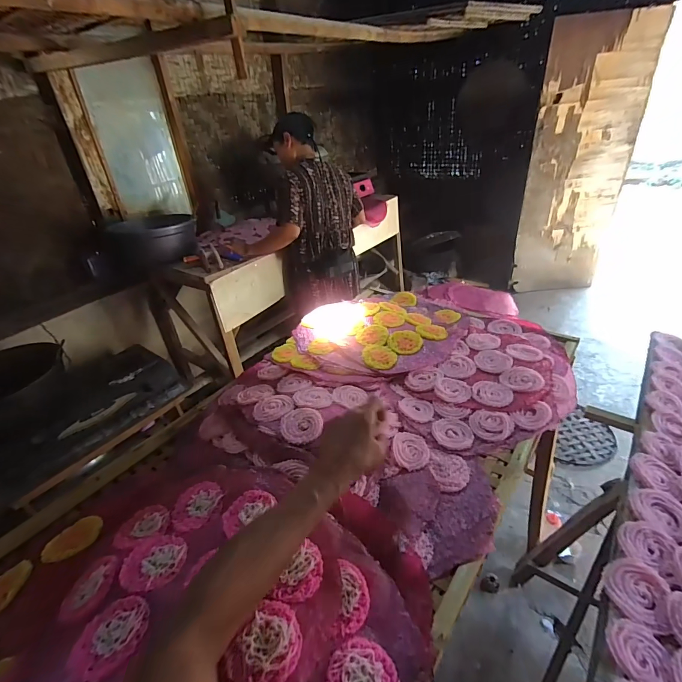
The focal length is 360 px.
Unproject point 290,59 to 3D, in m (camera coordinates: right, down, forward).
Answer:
(-0.327, -1.815, 2.349)

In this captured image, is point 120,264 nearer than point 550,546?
No

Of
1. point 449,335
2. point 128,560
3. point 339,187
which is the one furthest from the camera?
point 339,187

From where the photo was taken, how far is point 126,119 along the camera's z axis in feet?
5.758

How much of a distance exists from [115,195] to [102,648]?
6.432 ft

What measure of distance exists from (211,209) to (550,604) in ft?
8.367

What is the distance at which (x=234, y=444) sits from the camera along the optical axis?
64.7 centimetres

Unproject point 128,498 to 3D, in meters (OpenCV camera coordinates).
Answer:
(-0.369, 0.274, 0.632)

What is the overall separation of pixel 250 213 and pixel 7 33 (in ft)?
4.624

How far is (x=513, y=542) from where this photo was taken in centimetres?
140.5

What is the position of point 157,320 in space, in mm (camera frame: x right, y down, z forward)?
(-1059, -120, 2102)

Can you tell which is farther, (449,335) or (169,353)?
(169,353)

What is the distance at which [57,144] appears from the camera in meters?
1.629

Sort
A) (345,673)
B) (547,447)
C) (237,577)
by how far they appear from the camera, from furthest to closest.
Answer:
(547,447)
(345,673)
(237,577)

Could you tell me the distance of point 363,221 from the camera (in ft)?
6.129

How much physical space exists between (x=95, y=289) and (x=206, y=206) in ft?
2.704

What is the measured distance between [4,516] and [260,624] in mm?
1432

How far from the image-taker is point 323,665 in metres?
0.388

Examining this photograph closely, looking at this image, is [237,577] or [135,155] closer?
[237,577]

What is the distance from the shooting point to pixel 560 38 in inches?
82.12

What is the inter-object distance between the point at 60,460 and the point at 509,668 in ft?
5.673

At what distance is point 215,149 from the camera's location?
2.197 m

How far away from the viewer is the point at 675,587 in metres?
0.479
